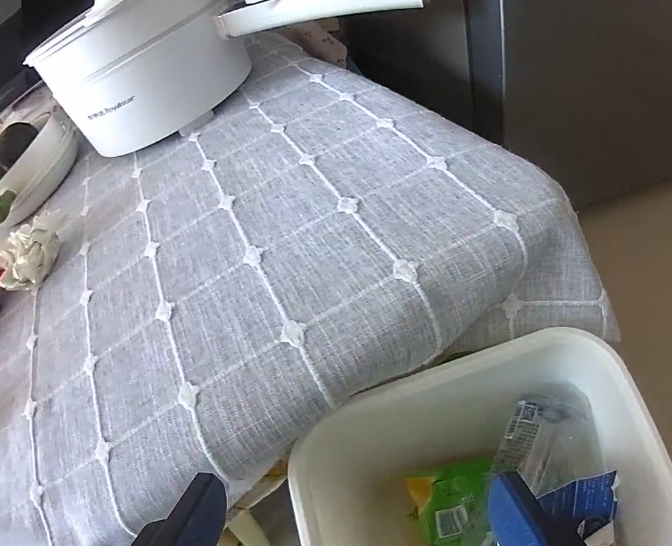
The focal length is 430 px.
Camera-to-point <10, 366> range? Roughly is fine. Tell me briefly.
Somewhere near 0.30 m.
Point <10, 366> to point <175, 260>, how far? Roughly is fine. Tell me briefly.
Best guess: 0.19 m.
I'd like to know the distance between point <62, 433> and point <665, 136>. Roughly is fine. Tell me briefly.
Estimated: 0.84 m.
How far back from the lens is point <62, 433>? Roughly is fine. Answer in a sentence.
That's 0.24 m.
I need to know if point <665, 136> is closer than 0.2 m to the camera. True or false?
False
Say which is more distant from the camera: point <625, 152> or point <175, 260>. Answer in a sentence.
That's point <625, 152>.
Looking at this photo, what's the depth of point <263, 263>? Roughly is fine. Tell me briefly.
Roughly 0.28 m.
